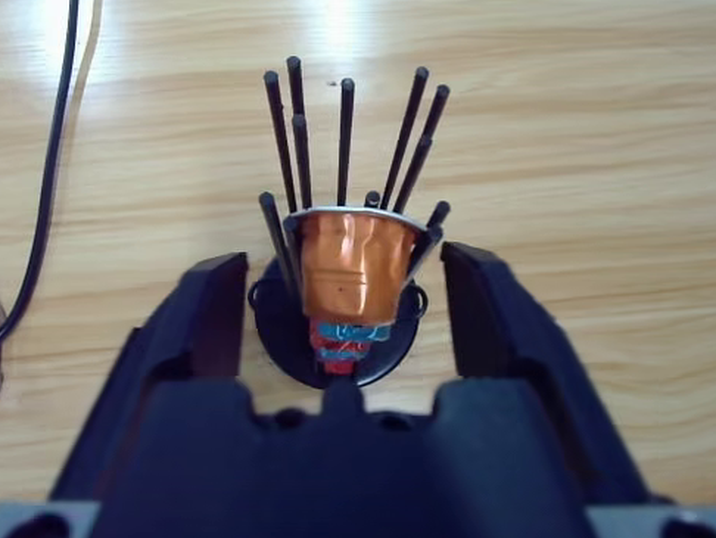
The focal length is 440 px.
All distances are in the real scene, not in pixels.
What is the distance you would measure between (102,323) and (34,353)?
45 millimetres

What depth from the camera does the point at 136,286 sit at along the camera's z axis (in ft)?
0.95

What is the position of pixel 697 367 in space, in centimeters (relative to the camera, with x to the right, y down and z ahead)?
(23.5, 6.8, 30.8)

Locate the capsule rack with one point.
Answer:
(345, 145)

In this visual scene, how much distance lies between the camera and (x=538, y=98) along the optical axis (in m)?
0.36

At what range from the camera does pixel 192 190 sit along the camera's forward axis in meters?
0.32

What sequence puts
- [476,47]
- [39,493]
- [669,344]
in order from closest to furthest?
1. [39,493]
2. [669,344]
3. [476,47]

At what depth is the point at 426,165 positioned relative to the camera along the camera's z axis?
0.34m

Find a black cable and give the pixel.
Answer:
(59,126)

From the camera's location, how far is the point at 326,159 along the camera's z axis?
33.2cm

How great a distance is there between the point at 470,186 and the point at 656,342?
0.555 feet

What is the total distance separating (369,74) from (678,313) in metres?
0.29

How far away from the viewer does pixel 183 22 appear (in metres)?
0.36

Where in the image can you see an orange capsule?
[357,266]

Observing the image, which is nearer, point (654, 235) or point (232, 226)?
point (232, 226)

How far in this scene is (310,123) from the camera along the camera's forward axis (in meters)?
0.34

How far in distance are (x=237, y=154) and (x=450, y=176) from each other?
161mm

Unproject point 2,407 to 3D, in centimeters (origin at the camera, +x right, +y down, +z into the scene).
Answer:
(-22.3, 8.7, 26.1)

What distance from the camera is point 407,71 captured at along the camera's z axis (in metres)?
0.36

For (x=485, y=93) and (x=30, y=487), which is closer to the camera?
(x=30, y=487)
